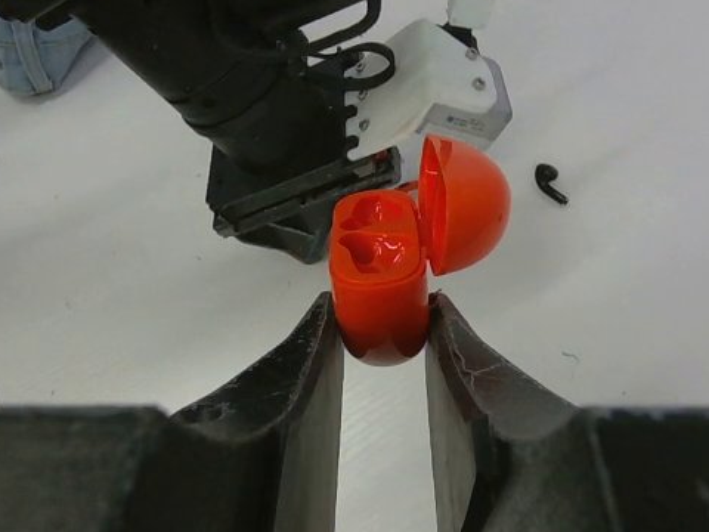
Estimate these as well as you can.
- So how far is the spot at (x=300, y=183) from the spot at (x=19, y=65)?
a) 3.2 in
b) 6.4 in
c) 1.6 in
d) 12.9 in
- d) 12.9 in
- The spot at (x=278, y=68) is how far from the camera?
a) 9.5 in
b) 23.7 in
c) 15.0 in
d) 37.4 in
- a) 9.5 in
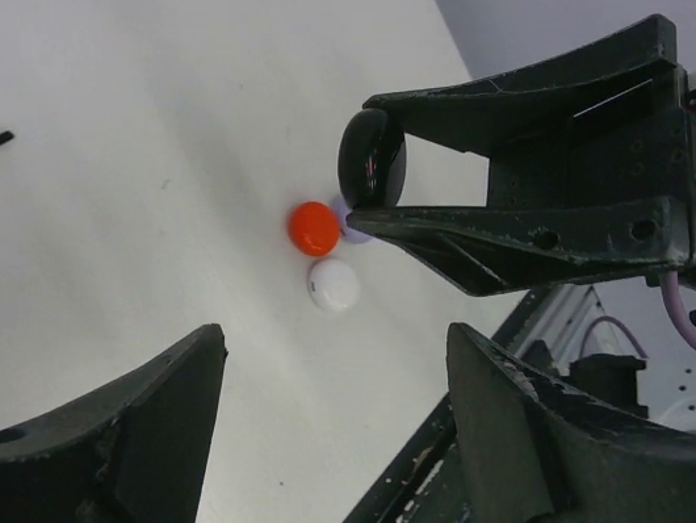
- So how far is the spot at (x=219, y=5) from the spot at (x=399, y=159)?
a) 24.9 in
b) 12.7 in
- b) 12.7 in
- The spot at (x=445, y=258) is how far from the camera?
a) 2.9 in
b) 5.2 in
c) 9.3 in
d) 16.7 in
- c) 9.3 in
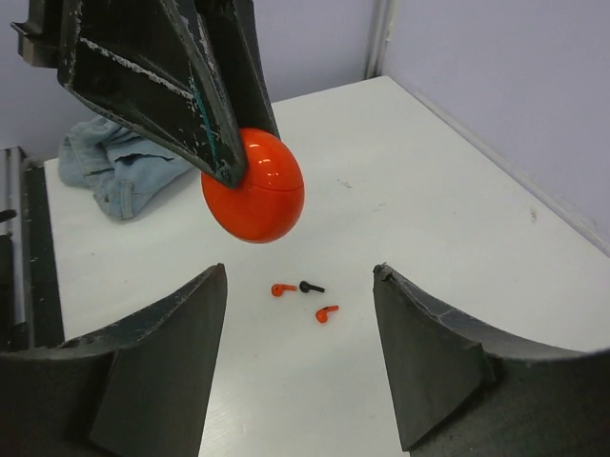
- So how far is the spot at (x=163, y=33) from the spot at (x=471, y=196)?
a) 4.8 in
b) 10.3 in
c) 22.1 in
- c) 22.1 in
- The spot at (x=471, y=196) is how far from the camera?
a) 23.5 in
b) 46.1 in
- a) 23.5 in
